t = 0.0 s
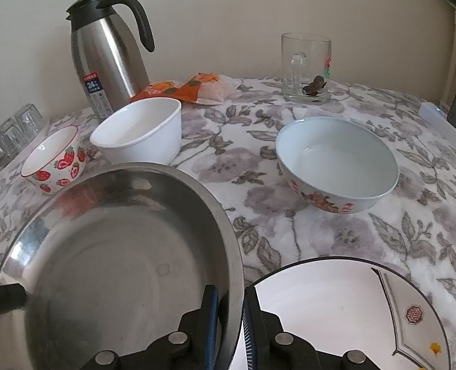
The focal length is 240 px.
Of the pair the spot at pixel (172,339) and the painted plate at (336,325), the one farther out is the painted plate at (336,325).
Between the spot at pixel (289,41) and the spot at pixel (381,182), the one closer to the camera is the spot at pixel (381,182).
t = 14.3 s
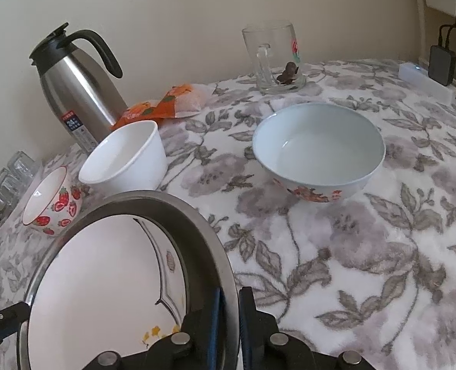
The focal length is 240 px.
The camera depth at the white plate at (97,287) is 16.8cm.
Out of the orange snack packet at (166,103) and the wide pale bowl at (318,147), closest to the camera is the wide pale bowl.
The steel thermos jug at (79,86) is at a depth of 33.5cm.
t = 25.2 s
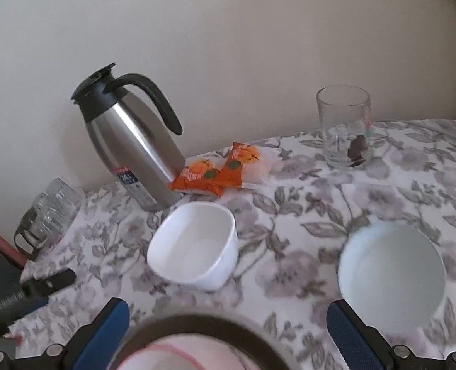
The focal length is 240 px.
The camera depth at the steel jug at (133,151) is 36.4cm.
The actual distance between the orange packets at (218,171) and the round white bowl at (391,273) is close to 29.9cm.
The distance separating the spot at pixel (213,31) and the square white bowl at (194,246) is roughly 38.0cm.
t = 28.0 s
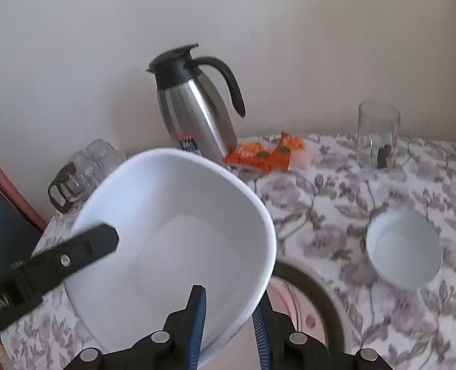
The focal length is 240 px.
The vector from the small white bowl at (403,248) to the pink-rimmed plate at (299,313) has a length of 17.9cm.
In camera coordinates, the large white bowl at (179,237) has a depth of 15.9cm.
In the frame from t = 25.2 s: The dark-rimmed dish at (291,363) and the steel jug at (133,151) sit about 35.8cm from each other.
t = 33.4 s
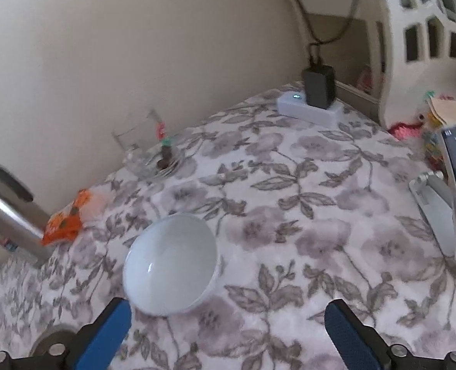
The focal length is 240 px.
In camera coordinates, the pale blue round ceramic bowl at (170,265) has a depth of 25.6cm.
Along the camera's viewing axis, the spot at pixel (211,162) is 39.3cm out.
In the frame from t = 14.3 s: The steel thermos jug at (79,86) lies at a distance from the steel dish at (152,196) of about 32.0cm.
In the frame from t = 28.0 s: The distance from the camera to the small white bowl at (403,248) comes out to 25.4cm.
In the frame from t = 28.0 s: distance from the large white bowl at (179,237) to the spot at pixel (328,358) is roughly 12.5cm
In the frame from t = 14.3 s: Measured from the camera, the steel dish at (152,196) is 17.8cm away.
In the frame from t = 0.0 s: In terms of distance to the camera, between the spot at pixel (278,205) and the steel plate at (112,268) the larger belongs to the spot at pixel (278,205).
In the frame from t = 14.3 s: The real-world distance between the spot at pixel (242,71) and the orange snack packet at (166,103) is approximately 21.1cm.
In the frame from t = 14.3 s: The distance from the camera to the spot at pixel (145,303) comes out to 14.8cm.
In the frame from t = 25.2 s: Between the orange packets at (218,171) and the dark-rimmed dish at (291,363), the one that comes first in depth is the dark-rimmed dish.
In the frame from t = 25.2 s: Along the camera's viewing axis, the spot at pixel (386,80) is 37.3cm out.
